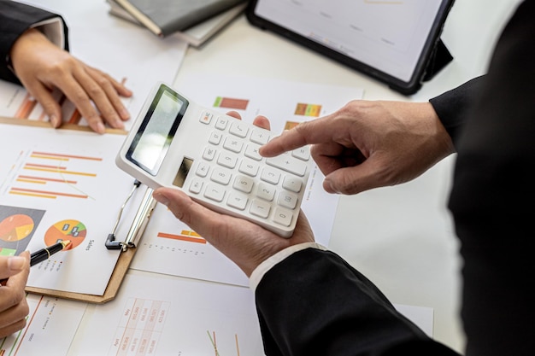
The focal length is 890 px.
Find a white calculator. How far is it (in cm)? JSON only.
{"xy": [214, 161], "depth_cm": 85.7}
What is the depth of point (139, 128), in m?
0.843
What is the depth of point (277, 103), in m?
1.024
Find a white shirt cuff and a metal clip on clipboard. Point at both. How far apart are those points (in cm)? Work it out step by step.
White shirt cuff: at (277, 259), depth ≈ 80.7 cm
Metal clip on clipboard: at (136, 223), depth ≈ 90.3 cm
Offset across the image ≈ 14.6 cm
Depth offset = 90.3 - 80.7 = 9.6 cm
Straight-line distance = √(offset across the image² + depth offset²) = √(14.6² + 9.6²) = 17.5 cm
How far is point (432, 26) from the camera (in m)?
0.998
